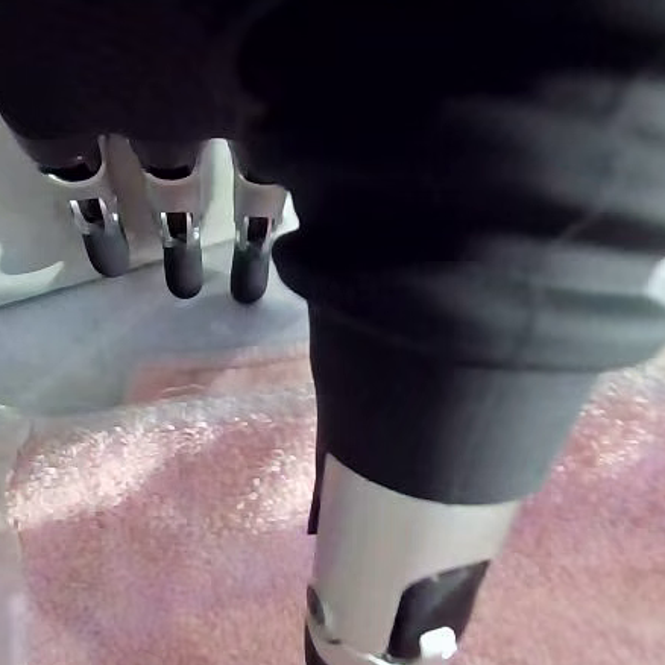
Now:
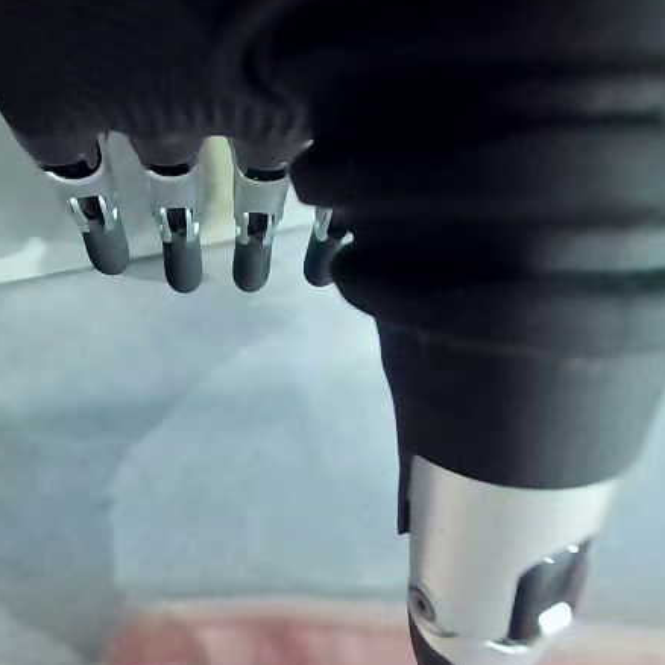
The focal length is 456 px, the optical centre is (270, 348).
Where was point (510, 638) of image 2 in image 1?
on the gripper
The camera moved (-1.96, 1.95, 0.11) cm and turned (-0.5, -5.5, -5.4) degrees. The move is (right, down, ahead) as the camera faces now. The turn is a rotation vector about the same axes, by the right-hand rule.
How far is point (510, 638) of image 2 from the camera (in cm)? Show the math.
In image 1: it moves with the camera, so can't triangulate
Estimated depth ~ 7.2 cm
